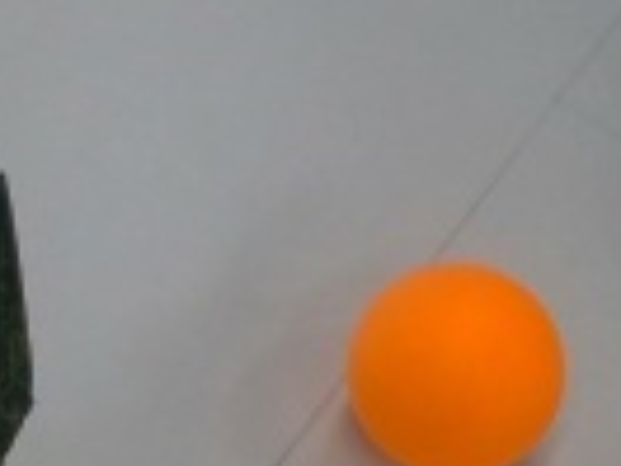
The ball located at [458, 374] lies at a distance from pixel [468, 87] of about 11 cm.
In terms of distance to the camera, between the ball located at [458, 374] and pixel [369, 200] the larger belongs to pixel [369, 200].
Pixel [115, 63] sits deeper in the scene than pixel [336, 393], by 4 cm.
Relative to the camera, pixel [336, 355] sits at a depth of 21 cm.
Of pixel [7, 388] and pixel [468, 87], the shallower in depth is pixel [7, 388].
